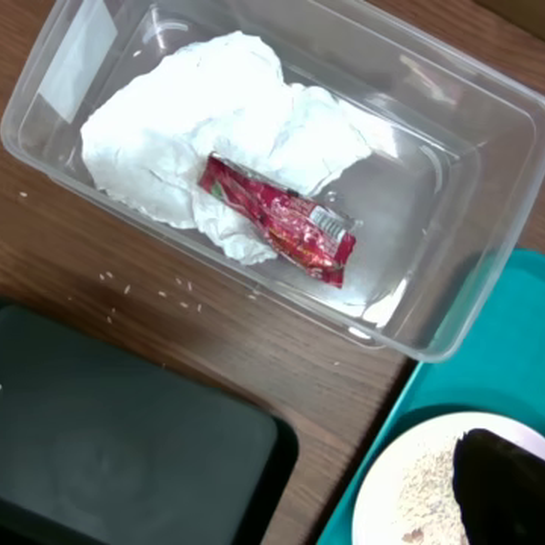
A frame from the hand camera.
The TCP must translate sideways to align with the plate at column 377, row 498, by twelve centimetres to the right.
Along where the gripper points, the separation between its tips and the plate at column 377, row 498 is twenty centimetres.
